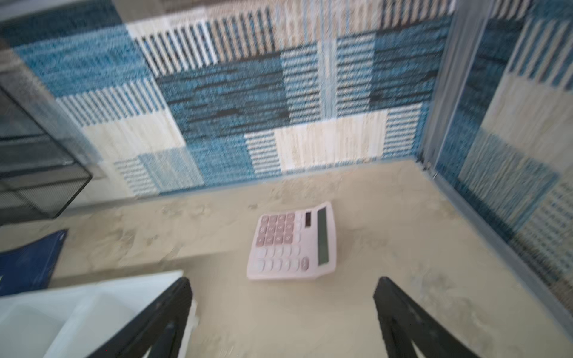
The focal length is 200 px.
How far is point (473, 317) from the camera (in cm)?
24.1
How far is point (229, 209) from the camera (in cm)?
44.0
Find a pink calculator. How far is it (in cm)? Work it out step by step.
Location: (291, 245)
Edges: (290, 210), (292, 279)
Apparent size = √((292 − 290)² + (279 − 210)²) = 69 px
Real size ≈ 11.3 cm
Distance from the camera = focal length × real size / apparent size = 200 × 11.3 / 69 = 32.8 cm
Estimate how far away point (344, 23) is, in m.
0.345
